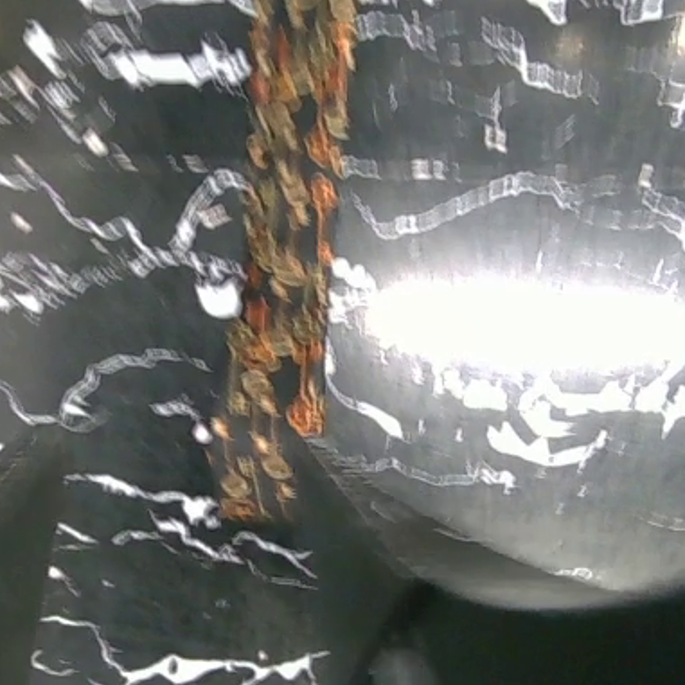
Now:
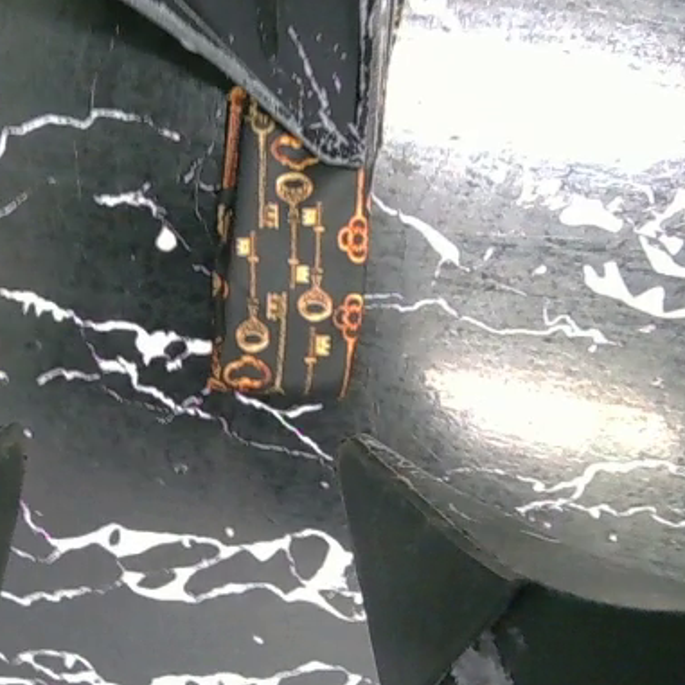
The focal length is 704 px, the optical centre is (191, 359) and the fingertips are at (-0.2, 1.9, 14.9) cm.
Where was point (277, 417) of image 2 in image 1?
[289, 559]
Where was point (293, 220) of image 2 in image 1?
[254, 404]
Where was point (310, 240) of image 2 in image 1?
[265, 417]
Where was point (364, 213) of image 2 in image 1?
[307, 396]
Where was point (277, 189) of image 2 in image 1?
[243, 385]
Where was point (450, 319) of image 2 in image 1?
[402, 477]
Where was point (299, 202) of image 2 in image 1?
[258, 392]
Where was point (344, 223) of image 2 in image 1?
[290, 404]
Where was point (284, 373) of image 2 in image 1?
[265, 508]
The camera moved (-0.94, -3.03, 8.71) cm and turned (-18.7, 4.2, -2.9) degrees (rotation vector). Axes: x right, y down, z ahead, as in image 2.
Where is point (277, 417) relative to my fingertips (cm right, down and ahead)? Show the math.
Match in image 1: (289, 559)
Lens distortion: small
Without the rotation = (289, 559) rotated by (18.7, -4.2, 2.9) degrees = (230, 327)
Shift in y = 327 - 417 = -90 px
Pixels from centre = 327 - 359 = -32 px
Depth = (focal length · move down - pixels from centre · move ahead) / shift = (704 · (-3.03) - (-32) · 8.71) / (-90) = (-2133.12 - (-278.72)) / (-90) = -1854.4 / (-90) = 20.6 cm
Right of the camera = (x - centre x) · depth / focal length = (277 - 191) · 20.6 / 704 = 2.5 cm
Down from the camera = (y - centre y) · depth / focal length = (417 - 359) · 20.6 / 704 = 1.7 cm
Offset = (right, down, depth) - fingertips = (2.5, 1.7, 20.6) - (-0.2, 1.9, 14.9) = (2.7, -0.2, 5.7) cm
If I closed now, would that point be between the fingertips? no
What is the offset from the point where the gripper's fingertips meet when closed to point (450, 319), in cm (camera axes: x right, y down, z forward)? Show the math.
Match in image 1: (402, 477)
Lens distortion: small
Without the rotation = (402, 477) rotated by (18.7, -4.2, 2.9) degrees = (346, 254)
Shift in x = 346 - 450 = -104 px
Pixels from centre = 346 - 191 = 155 px
Depth = (focal length · move right - pixels from centre · move ahead) / shift = (704 · (-0.94) - 155 · 8.71) / (-104) = (-661.76 - 1350.05) / (-104) = -2011.81 / (-104) = 19.3 cm
Right of the camera = (x - centre x) · depth / focal length = (450 - 191) · 19.3 / 704 = 7.1 cm
Down from the camera = (y - centre y) · depth / focal length = (319 - 359) · 19.3 / 704 = -1.1 cm
Offset = (right, down, depth) - fingertips = (7.1, -1.1, 19.3) - (-0.2, 1.9, 14.9) = (7.3, -3.0, 4.4) cm
If I closed now, would that point be between the fingertips? no
